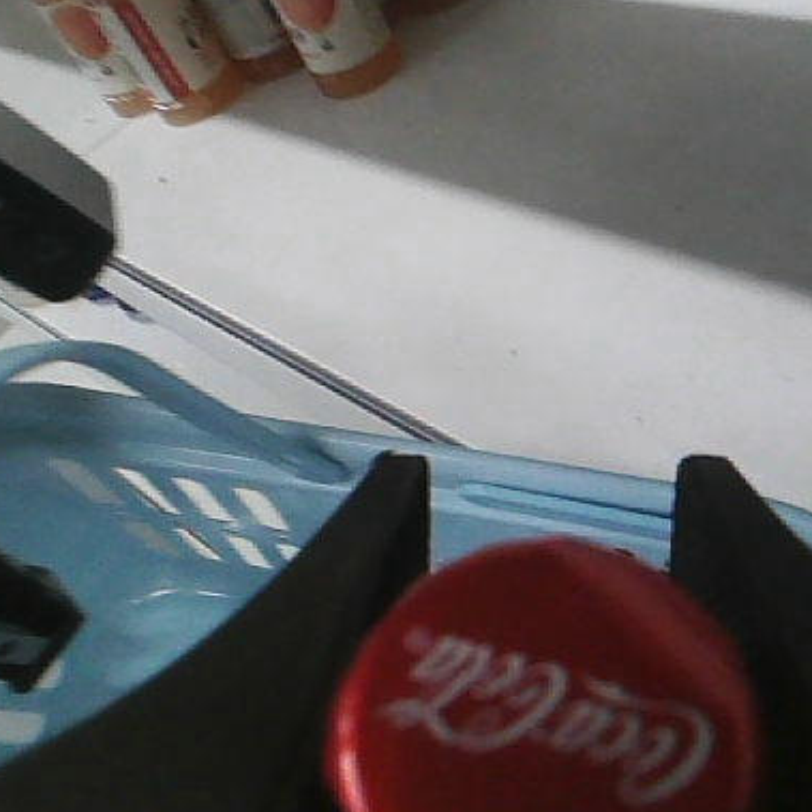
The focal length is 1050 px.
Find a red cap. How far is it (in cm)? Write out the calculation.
Pixel: (547, 678)
Edges: (348, 677), (744, 677)
Apparent size = 744 − 348 = 396 px
Real size ≈ 2.8 cm
Distance = focal length × real size / apparent size = 1050 × 2.8 / 396 = 7.4 cm
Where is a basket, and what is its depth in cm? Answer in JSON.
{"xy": [56, 495], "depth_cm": 28.4}
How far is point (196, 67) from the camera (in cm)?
67.9
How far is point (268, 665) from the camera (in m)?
0.08
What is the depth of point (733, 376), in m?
0.45
